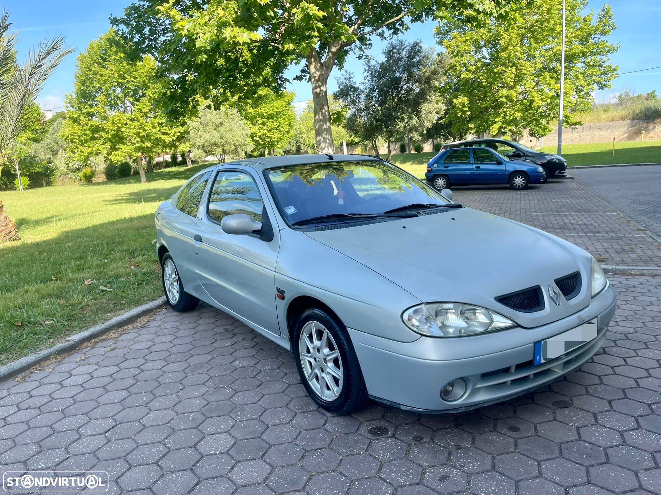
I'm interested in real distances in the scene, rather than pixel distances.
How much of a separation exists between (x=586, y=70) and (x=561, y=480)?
3693 centimetres

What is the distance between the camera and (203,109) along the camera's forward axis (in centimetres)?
4134

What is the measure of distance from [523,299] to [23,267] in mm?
7761

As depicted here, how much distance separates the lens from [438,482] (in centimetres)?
254

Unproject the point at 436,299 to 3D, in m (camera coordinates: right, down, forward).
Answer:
(0.57, 0.28, 2.67)

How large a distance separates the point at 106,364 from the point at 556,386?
3.66m

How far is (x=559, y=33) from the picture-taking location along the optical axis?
102 ft

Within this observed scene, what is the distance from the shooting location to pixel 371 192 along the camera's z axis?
13.7 ft

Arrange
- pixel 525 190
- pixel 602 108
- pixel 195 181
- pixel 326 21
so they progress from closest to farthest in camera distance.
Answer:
1. pixel 195 181
2. pixel 326 21
3. pixel 525 190
4. pixel 602 108

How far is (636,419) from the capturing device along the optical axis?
2.96 m

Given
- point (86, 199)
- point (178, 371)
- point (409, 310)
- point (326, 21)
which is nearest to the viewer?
point (409, 310)

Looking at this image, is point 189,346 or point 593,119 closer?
point 189,346

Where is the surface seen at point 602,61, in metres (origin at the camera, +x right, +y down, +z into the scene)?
(18.32, -12.60, 33.50)

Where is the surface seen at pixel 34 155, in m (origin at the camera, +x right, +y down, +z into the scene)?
(-30.79, -9.58, 51.62)

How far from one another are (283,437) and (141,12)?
15081 mm

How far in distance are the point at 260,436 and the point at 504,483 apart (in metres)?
1.44

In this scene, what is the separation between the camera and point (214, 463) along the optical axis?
2.85 meters

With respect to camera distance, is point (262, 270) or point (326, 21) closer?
point (262, 270)

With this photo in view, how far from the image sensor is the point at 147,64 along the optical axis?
3975 centimetres

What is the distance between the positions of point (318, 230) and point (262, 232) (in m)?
0.47

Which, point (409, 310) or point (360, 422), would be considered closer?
point (409, 310)

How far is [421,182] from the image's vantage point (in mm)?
4746

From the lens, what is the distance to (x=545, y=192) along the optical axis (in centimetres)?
1571
